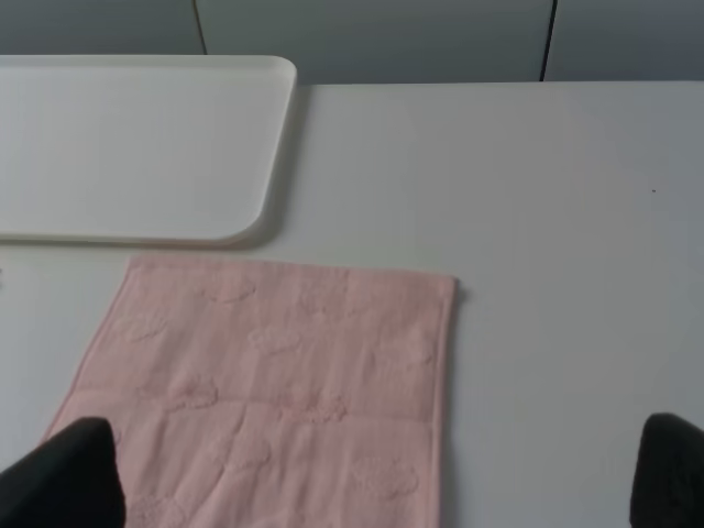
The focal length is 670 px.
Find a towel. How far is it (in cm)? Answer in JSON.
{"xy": [267, 393], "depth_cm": 42.2}
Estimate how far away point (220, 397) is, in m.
0.42
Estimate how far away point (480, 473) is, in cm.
38.2
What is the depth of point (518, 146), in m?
0.58
